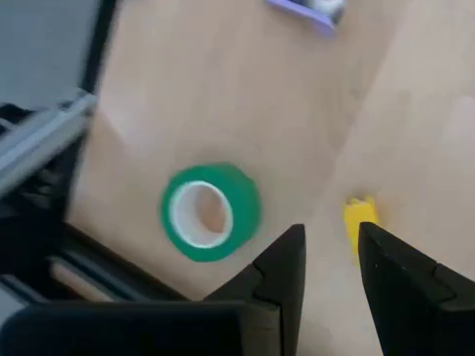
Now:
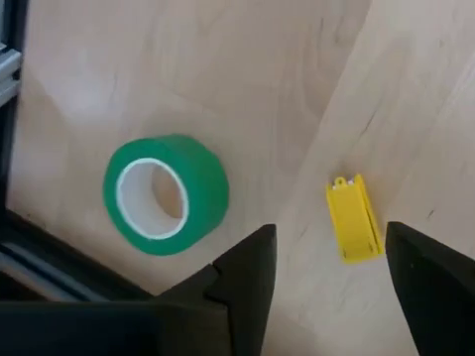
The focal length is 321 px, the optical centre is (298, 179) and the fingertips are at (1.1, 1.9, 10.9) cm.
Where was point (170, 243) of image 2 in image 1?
[212, 252]
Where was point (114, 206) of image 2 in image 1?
[168, 220]
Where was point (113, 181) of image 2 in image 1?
[169, 200]
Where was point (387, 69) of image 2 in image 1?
[392, 116]
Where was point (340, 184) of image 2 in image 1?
[355, 204]
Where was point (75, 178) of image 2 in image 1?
[131, 197]
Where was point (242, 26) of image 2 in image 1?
[279, 80]
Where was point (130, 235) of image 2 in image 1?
[180, 244]
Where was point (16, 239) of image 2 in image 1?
[76, 248]
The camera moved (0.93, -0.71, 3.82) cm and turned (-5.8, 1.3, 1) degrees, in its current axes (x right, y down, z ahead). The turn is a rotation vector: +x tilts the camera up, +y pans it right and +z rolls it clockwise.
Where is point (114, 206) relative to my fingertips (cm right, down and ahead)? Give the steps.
In image 1: (168, 220)
Lens distortion: small
Corrected for the turn = (168, 220) rotated by (5.8, -1.3, -1) degrees = (161, 190)
Disparity in x = 161 − 114 = 47 px
Pixels from centre = 161 − 298 = -137 px
Depth = (focal length × move right − pixels from centre × move ahead) ÷ disparity = (321 × 0.93 − (-137) × 3.82) ÷ 47 = (298.53 − (-523.34)) ÷ 47 = 821.87 ÷ 47 = 17.5 cm
Right of the camera = (x − centre x) × depth ÷ focal length = (114 − 298) × 17.5 ÷ 321 = -10.0 cm
Down from the camera = (y − centre y) × depth ÷ focal length = (206 − 179) × 17.5 ÷ 321 = 1.5 cm
From the fingertips = (right, down, depth) − fingertips = (-10.0, 1.5, 17.5) − (1.1, 1.9, 10.9) = (-11.1, -0.4, 6.6) cm
Would the fingertips close on that exact spot? no
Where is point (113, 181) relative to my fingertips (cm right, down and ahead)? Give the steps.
In image 1: (169, 200)
Lens distortion: small
Corrected for the turn = (169, 200) rotated by (5.8, -1.3, -1) degrees = (161, 170)
Disparity in x = 161 − 113 = 48 px
Pixels from centre = 161 − 298 = -137 px
Depth = (focal length × move right − pixels from centre × move ahead) ÷ disparity = (321 × 0.93 − (-137) × 3.82) ÷ 48 = (298.53 − (-523.34)) ÷ 48 = 821.87 ÷ 48 = 17.1 cm
Right of the camera = (x − centre x) × depth ÷ focal length = (113 − 298) × 17.1 ÷ 321 = -9.9 cm
Down from the camera = (y − centre y) × depth ÷ focal length = (181 − 179) × 17.1 ÷ 321 = 0.1 cm
From the fingertips = (right, down, depth) − fingertips = (-9.9, 0.1, 17.1) − (1.1, 1.9, 10.9) = (-11.0, -1.8, 6.2) cm
Would the fingertips close on that exact spot? no
